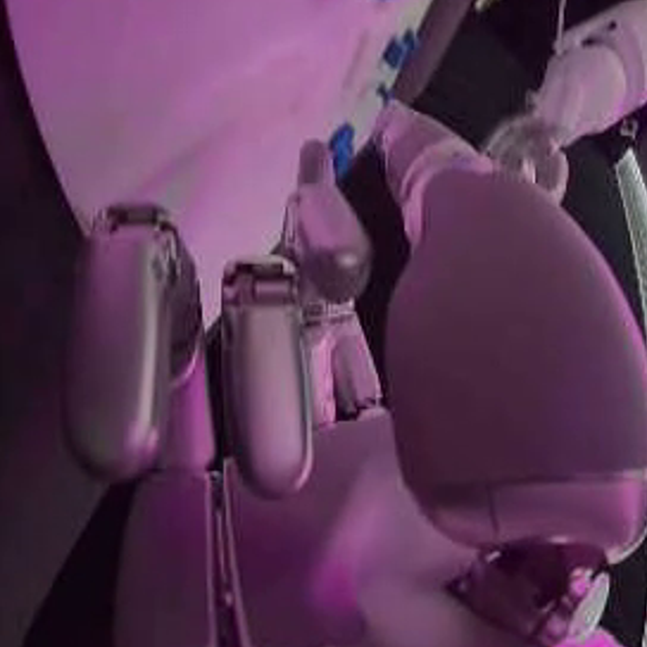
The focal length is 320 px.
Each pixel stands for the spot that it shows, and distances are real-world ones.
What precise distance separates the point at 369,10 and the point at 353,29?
0.061ft

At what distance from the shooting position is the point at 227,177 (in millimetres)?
181

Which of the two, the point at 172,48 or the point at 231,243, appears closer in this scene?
the point at 172,48

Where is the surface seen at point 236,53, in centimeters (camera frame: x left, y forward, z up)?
(4.2, 11.6, 9.0)

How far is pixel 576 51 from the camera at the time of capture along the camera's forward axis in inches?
8.67

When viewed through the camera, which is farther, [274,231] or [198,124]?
[274,231]

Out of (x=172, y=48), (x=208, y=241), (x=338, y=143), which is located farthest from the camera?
(x=338, y=143)

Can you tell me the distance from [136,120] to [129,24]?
0.031 metres

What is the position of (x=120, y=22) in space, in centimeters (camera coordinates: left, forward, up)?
(6.4, 6.6, 6.3)

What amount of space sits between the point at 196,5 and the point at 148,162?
2.14 inches

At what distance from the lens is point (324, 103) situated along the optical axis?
0.232m

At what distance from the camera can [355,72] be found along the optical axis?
0.779 feet

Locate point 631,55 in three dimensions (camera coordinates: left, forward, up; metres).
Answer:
(-0.336, 0.185, 0.220)

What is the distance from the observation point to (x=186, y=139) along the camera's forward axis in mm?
128

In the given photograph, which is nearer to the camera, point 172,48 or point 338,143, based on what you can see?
point 172,48

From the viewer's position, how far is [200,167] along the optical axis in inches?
5.99

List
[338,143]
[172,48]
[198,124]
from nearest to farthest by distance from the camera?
[172,48] → [198,124] → [338,143]

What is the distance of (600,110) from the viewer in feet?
0.719

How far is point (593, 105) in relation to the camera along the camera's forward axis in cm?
21.9

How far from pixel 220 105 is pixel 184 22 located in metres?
0.047

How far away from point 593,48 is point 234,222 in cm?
39.5

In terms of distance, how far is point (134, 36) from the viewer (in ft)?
0.242

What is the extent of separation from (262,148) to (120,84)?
0.402 ft
